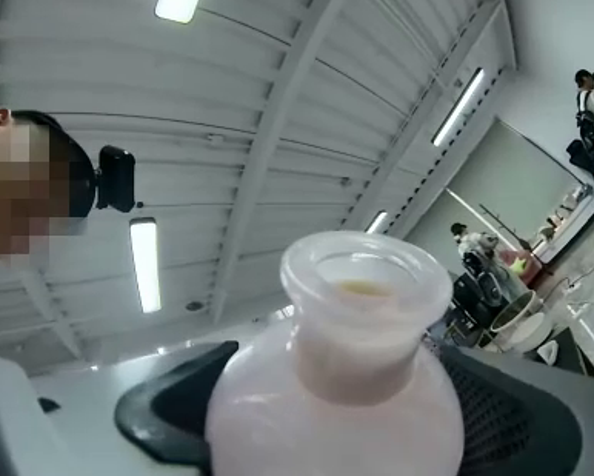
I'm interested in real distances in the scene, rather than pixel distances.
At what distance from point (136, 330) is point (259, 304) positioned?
1.958 metres

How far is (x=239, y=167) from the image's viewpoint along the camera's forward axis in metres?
2.006

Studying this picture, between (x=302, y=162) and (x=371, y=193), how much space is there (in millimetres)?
1343

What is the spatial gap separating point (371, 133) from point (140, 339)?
4011 mm

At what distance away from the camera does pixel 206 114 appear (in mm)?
1550

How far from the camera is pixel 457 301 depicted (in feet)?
11.410

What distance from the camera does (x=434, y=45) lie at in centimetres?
181.4

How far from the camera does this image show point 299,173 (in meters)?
2.419

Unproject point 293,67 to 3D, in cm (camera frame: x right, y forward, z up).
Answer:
(-6.2, 140.4, 117.8)

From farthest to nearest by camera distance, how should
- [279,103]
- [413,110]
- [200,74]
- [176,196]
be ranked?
[413,110], [176,196], [279,103], [200,74]

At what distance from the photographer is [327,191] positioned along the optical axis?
285.6cm

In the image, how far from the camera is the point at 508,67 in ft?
8.121

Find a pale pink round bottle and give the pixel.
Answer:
(336, 424)

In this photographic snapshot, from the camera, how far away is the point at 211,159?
1.823 meters

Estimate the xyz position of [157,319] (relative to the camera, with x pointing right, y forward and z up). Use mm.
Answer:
(-1938, 2953, -1102)

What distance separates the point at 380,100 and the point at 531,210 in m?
3.325

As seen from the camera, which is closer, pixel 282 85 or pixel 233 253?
pixel 282 85

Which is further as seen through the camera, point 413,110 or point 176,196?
point 413,110
